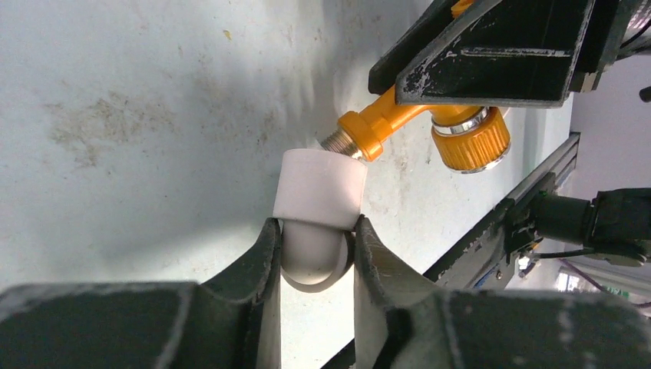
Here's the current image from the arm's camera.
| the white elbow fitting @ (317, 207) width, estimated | 3.2 cm |
